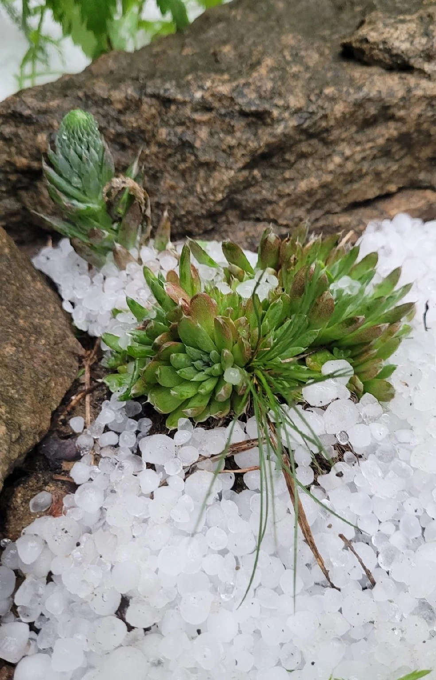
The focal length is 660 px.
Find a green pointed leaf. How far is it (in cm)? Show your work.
Pixel: (185, 271)
Edge pixels: (185, 243), (190, 296)
Size in pixels = sqrt((190 - 185)^2 + (296 - 243)^2) = 53 px
Actual size: about 2.9 cm
Distance = focal length * actual size / size in pixels = 660 * 2.9 / 53 = 36.1 cm
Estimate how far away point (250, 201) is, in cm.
45.5
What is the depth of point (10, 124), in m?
0.426
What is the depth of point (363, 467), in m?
0.334
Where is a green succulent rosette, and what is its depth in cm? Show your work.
Pixel: (260, 326)
Edge pixels: (108, 361), (407, 291)
Size in pixels = sqrt((407 - 108)^2 + (361 - 291)^2) = 307 px
Actual size: about 16.0 cm
Distance = focal length * actual size / size in pixels = 660 * 16.0 / 307 = 34.4 cm
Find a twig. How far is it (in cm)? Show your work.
Pixel: (305, 523)
Edge pixels: (282, 456), (335, 589)
Size in pixels = sqrt((335 - 282)^2 + (589 - 456)^2) = 143 px
Actual size: about 7.0 cm
Distance = focal length * actual size / size in pixels = 660 * 7.0 / 143 = 32.3 cm
